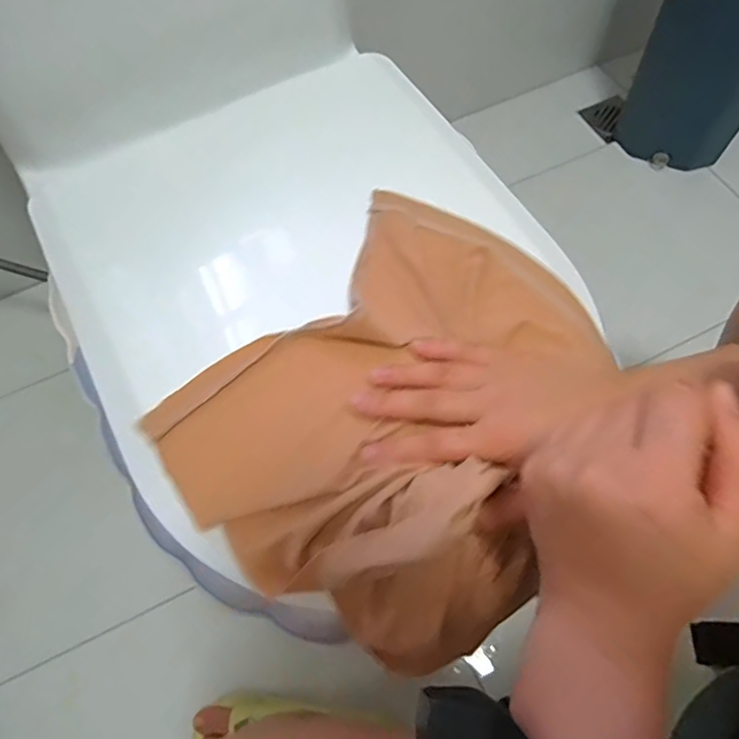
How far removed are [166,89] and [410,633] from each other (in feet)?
1.827

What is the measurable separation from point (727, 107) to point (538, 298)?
3.167ft

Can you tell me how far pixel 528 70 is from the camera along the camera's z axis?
4.190 feet

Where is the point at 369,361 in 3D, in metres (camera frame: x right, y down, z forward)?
(0.000, -0.005, 0.364)

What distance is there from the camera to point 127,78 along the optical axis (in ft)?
1.817

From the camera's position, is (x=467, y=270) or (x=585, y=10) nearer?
(x=467, y=270)

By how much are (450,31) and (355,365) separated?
1.183 m

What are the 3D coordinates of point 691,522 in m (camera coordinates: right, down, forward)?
(0.115, 0.054, 0.201)

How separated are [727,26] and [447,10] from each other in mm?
561

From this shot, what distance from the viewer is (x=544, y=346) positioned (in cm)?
35.6

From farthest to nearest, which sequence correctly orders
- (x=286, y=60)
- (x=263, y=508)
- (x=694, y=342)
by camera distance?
(x=694, y=342), (x=286, y=60), (x=263, y=508)

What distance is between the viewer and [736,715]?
416mm

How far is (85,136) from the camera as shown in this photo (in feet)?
1.840

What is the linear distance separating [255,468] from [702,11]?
1.063 meters

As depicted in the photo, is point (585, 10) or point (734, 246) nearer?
point (734, 246)

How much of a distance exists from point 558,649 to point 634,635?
0.115ft

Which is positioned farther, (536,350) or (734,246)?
(734,246)

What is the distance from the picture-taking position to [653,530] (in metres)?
0.201

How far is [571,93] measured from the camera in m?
1.182

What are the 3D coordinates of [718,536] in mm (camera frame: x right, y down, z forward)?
(124, 60, 202)

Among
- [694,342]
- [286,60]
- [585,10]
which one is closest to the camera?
[286,60]

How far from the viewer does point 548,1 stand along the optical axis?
116.6 cm

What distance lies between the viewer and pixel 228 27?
560 millimetres
